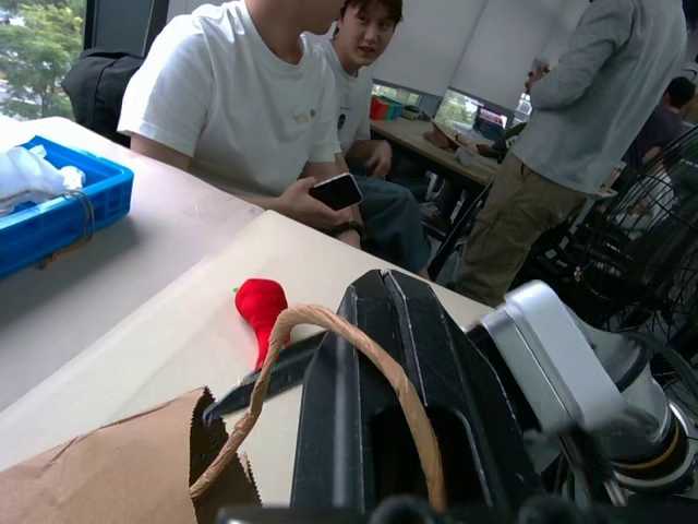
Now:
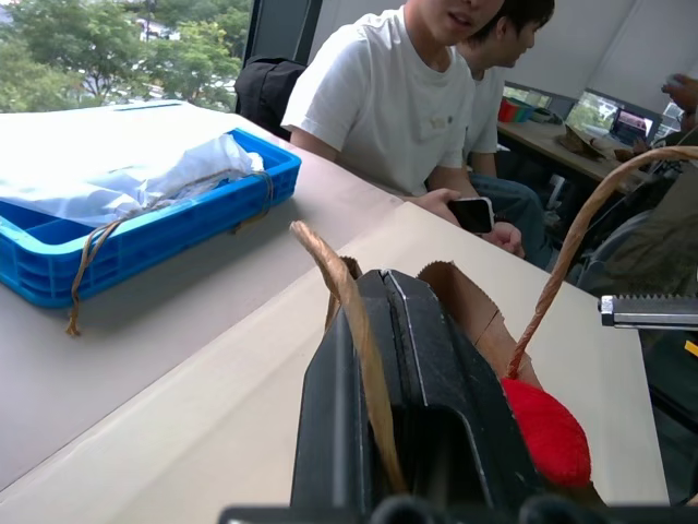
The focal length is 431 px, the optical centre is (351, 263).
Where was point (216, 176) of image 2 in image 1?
[7, 200]
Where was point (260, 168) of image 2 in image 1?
[76, 186]
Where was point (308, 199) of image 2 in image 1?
[148, 217]
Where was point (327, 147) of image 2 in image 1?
[176, 154]
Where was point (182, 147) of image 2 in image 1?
out of view
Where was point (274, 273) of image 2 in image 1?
[95, 313]
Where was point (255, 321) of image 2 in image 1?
[62, 380]
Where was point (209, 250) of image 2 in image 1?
[5, 294]
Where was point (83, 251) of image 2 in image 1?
out of view
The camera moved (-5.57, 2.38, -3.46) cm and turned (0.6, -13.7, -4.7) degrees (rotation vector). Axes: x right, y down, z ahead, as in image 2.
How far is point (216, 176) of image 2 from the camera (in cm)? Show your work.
Match in image 1: (7, 200)
Lens distortion: too large to triangulate
Depth: about 47.6 cm
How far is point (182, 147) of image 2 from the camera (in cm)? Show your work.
Match in image 1: out of view, so can't triangulate
Depth: about 45.4 cm
